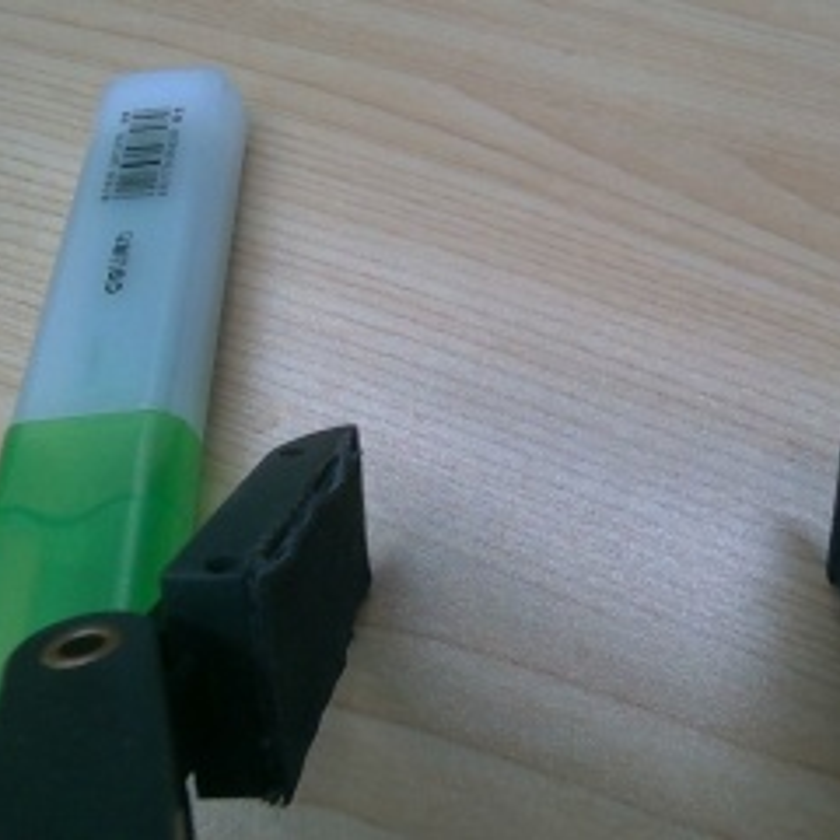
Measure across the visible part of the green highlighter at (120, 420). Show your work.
Real span: about 2.5 cm
Edge pixels: (21, 392), (199, 443)
Span in the image = sqrt((199 - 21)^2 + (443 - 392)^2) = 185 px
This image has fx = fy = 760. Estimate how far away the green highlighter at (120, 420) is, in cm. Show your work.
Distance from the camera = focal length * real span / span in the image = 760 * 2.5 / 185 = 10.3 cm
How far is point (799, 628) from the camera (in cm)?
10.4
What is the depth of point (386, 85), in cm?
16.1
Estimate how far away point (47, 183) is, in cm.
14.7
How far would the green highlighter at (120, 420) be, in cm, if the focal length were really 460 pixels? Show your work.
Distance from the camera = focal length * real span / span in the image = 460 * 2.5 / 185 = 6.2 cm
